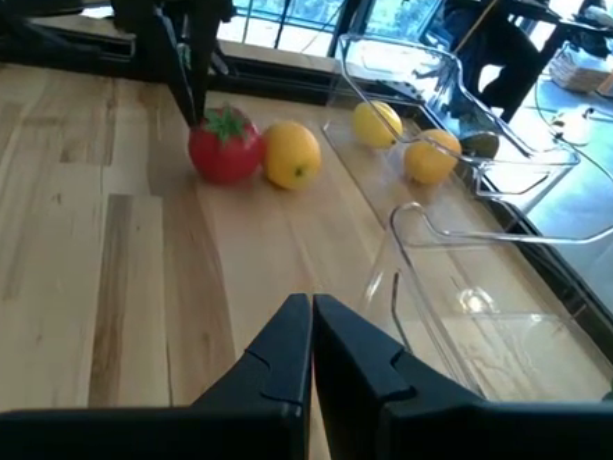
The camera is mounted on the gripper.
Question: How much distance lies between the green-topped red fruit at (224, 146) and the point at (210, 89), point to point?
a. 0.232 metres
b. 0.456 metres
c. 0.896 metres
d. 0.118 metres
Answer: a

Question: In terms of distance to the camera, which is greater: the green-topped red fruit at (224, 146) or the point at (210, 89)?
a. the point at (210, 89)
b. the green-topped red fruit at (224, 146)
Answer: a

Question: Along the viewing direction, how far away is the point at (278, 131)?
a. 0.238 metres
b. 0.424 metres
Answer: b

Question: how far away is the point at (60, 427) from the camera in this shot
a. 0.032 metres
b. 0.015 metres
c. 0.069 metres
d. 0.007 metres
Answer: a

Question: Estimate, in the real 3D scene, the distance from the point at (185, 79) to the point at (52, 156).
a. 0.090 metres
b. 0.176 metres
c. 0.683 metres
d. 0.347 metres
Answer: b

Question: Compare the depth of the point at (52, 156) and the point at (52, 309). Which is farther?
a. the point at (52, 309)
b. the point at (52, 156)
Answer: b

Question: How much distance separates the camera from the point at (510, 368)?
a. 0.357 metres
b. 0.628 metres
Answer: a

